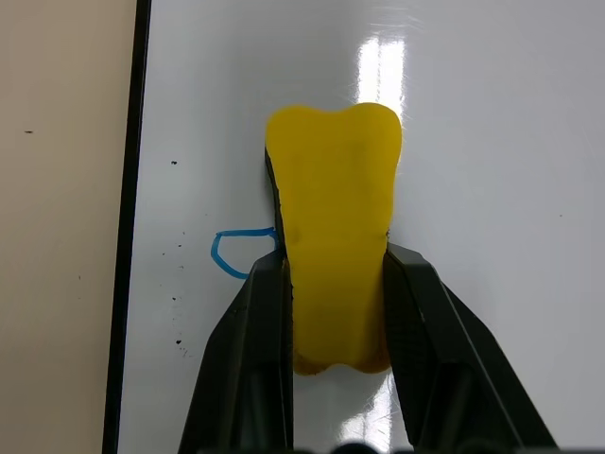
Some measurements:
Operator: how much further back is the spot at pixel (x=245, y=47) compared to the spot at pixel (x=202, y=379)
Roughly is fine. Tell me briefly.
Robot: 2 in.
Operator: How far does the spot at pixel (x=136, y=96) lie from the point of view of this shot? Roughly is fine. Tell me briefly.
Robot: Its depth is about 4 in.
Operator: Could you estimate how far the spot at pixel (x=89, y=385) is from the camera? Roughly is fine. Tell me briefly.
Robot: The spot at pixel (x=89, y=385) sits about 4 in away.
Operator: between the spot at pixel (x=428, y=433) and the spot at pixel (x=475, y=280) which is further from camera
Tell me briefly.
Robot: The spot at pixel (x=475, y=280) is the more distant one.
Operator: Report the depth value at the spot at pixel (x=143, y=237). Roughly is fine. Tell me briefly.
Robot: It's roughly 4 in from the lens.
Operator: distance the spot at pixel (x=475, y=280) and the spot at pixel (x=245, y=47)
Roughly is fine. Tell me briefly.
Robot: About 4 in apart.
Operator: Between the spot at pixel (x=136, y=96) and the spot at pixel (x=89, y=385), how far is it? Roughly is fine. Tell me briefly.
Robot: That's roughly 3 in.
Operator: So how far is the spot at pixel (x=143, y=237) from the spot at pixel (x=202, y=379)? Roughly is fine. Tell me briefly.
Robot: About 2 in, straight-line.
